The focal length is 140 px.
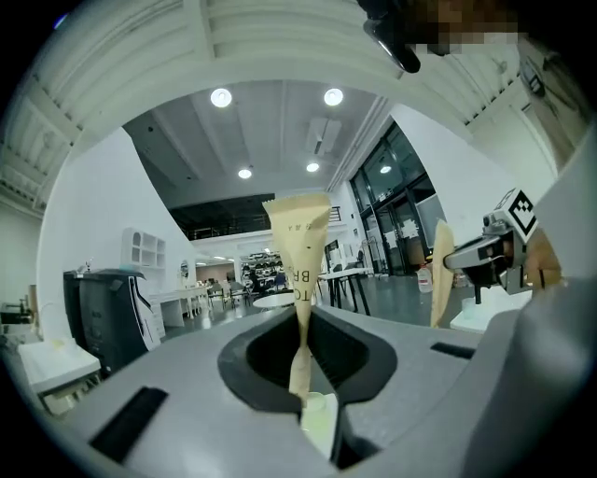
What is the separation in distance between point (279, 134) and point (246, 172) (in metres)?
2.056

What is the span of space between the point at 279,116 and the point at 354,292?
5.994 metres

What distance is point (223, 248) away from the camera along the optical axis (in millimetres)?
6426

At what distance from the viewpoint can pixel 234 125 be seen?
4.285 m

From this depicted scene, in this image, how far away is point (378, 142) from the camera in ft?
13.565

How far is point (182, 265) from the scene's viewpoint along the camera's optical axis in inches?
131.45

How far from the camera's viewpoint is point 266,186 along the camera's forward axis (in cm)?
696.4

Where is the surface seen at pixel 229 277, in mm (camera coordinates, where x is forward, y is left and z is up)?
(8745, 4694, -2786)

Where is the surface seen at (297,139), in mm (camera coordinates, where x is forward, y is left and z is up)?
(5316, 99, 4153)

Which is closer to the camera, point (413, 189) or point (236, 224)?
point (413, 189)

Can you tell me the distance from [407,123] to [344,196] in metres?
4.308

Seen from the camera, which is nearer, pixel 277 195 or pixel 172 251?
pixel 172 251

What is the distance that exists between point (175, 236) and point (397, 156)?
7175 mm

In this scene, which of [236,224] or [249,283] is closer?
[249,283]

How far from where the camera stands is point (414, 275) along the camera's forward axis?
3551mm

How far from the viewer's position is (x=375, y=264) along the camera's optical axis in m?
5.505

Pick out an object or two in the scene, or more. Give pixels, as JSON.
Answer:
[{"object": "printed tan paper packet", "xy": [301, 251]}]

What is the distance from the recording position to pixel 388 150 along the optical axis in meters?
3.832
